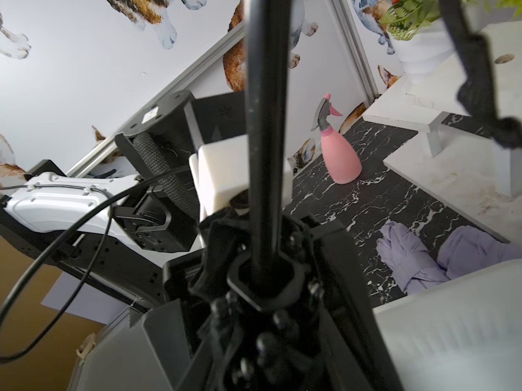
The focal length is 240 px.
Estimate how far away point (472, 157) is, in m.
0.472
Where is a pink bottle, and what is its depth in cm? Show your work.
Pixel: (341, 160)
Endpoints: (319, 104), (350, 181)
Size in the image = sqrt((350 - 319)^2 + (181 - 104)^2) = 83 px
Physical size ≈ 20.0 cm
Depth = focal length * physical size / size in the image = 240 * 20.0 / 83 = 57.8 cm
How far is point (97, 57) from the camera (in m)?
0.562
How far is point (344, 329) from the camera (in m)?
0.097
